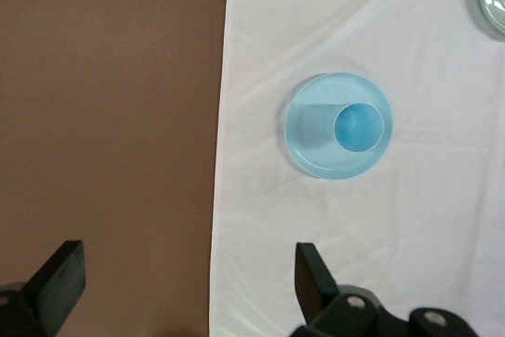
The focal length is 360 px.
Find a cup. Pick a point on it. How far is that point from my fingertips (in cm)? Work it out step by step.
Where the fingertips would meet: pixel (189, 262), depth ≈ 16.4 cm
Cup: pixel (359, 129), depth ≈ 57.4 cm
Ahead = object depth − fingertip depth = 57.4 − 16.4 = 41.0 cm
Right of the fingertips ≈ 24.7 cm
Down from the fingertips ≈ -5.9 cm
Distance = √(ahead² + right² + down²) = √(41.0² + 24.7² + (-5.9)²) = 48.2 cm
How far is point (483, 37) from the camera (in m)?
0.600
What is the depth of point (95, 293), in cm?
67.5
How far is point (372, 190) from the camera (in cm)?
64.0
